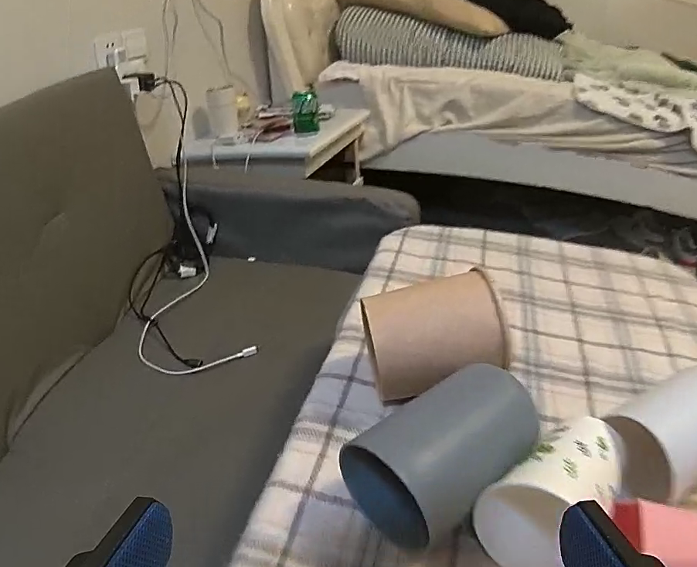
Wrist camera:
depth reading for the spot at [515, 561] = 211 mm
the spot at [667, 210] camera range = 1316 mm
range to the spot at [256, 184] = 947 mm
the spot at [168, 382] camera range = 661 mm
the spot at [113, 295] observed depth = 802 mm
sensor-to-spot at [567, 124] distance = 1341 mm
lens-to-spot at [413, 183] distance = 1749 mm
